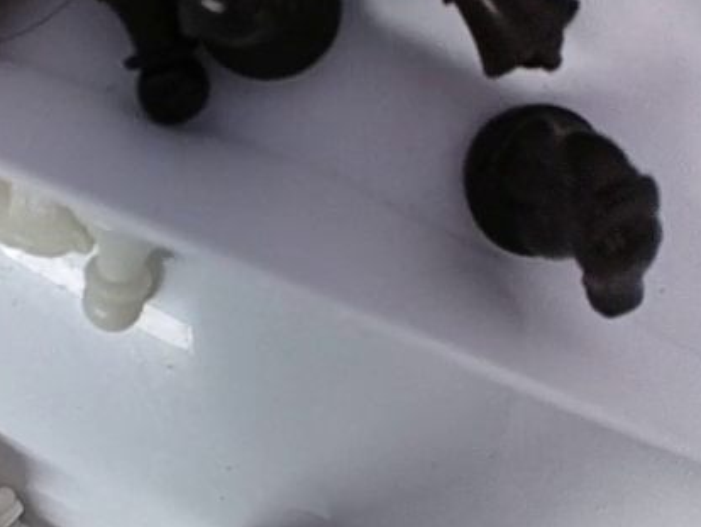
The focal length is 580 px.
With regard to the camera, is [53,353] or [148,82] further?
[53,353]

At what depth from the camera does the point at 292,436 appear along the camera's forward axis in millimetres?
79

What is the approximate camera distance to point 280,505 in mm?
84

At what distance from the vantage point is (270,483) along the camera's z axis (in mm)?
83

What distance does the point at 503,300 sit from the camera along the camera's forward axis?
0.222 ft

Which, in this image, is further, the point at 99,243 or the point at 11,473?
the point at 11,473

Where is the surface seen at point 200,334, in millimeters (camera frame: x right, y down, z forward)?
(-19, 9, 72)

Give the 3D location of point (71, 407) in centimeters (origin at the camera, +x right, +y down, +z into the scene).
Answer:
(-4.1, 2.2, 7.8)

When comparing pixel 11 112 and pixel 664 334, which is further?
pixel 664 334

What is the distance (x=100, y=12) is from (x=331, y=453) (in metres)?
0.065

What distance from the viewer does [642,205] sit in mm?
55

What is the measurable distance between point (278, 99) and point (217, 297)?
0.025m

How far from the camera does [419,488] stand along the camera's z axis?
3.26 inches

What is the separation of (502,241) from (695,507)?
6.9cm

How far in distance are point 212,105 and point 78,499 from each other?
0.070 m

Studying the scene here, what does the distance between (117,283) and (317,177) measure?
0.026 meters

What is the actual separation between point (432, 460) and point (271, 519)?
2.8cm

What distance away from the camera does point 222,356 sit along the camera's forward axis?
0.074 meters

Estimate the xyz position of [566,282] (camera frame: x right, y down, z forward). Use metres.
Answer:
(0.027, 0.002, 0.070)

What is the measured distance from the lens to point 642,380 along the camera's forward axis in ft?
0.240

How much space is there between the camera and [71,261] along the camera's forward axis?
0.069m
